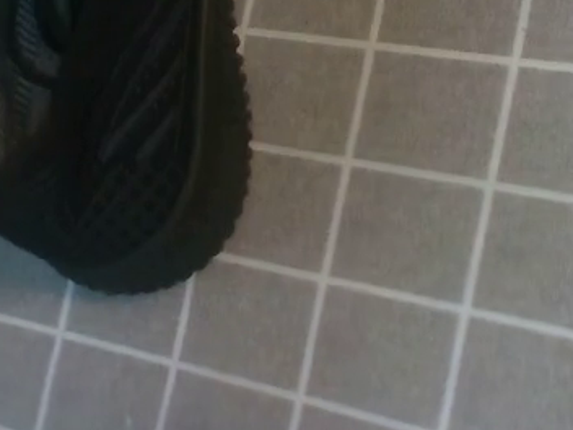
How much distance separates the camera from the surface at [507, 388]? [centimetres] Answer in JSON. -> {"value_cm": 29.4}
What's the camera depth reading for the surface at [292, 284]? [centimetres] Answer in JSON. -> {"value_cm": 32.5}
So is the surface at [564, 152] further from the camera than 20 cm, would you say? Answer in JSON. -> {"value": true}
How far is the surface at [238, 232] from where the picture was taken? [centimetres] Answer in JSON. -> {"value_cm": 33.5}
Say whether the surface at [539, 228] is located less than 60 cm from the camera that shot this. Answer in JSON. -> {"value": true}
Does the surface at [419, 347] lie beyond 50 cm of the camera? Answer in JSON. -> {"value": false}
